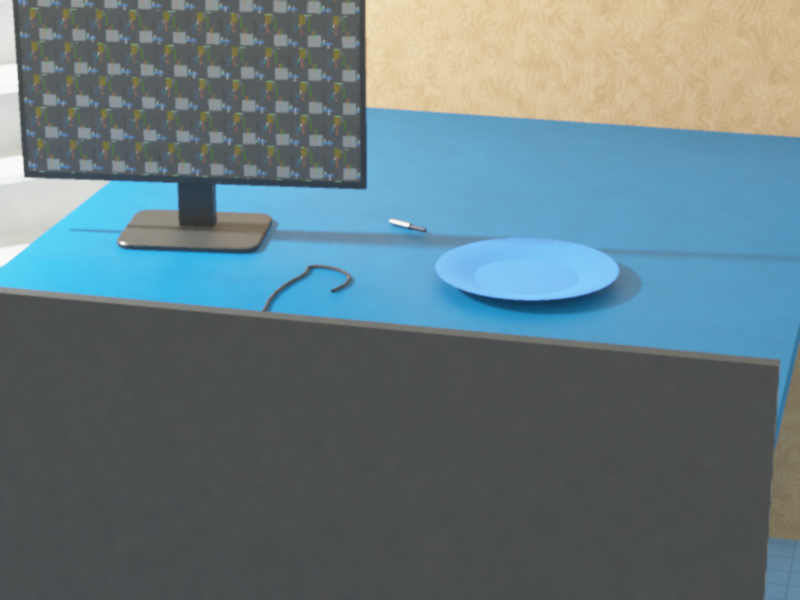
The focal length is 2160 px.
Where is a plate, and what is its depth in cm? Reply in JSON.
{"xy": [527, 268], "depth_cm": 317.8}
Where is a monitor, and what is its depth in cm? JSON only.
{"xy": [194, 104], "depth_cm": 326.0}
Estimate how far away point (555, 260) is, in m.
3.207
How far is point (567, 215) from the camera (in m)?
3.423
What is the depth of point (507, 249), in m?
3.235
